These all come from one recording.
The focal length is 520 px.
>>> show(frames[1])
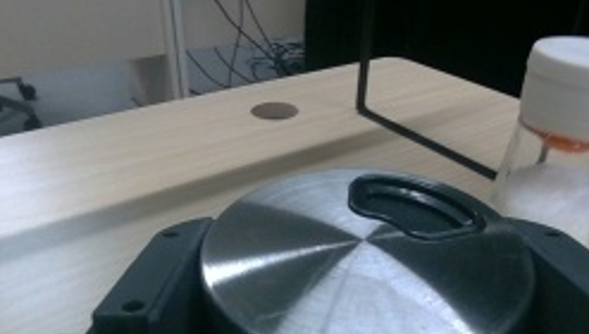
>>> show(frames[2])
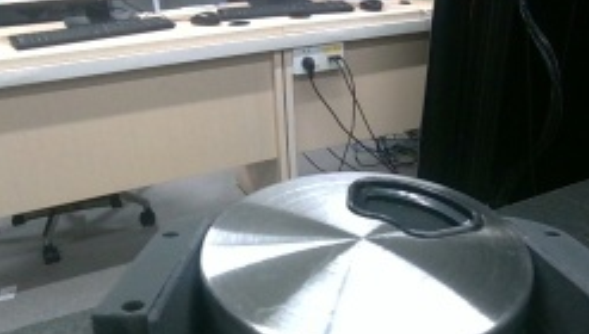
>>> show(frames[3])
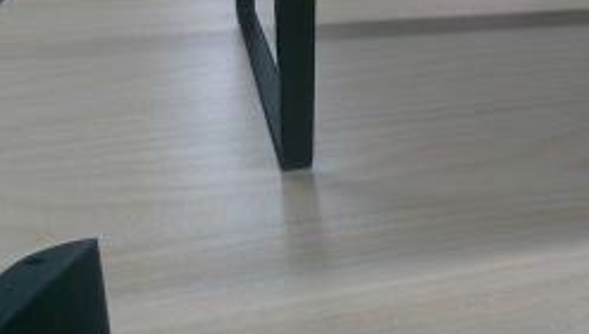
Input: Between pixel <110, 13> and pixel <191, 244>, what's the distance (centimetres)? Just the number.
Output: 29.7
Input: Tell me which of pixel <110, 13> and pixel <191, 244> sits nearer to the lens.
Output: pixel <191, 244>
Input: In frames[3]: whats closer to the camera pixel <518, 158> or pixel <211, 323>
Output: pixel <211, 323>
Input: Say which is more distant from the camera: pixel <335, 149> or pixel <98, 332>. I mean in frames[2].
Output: pixel <335, 149>
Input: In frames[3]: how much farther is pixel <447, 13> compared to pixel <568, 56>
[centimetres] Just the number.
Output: 7.5
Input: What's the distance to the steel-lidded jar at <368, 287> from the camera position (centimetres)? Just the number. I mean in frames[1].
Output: 7.1
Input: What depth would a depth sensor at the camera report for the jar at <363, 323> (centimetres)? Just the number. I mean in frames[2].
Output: 6.6
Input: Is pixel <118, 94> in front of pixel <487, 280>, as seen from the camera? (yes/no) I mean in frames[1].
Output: no
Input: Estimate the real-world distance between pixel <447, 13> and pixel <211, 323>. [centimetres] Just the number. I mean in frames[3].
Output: 35.4
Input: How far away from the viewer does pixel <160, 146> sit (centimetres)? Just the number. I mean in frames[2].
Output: 150.4
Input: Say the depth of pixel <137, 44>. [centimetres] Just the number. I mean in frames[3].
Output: 38.1
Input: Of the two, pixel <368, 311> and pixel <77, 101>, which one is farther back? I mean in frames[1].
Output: pixel <77, 101>
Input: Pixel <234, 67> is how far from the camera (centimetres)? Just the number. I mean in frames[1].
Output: 184.3
